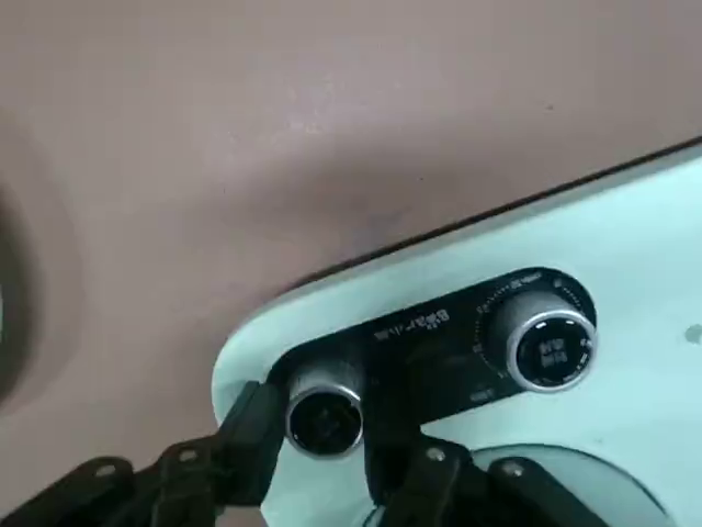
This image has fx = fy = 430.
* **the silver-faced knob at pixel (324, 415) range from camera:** 153 mm.
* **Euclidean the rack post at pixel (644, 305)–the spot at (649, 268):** No rack post in view.
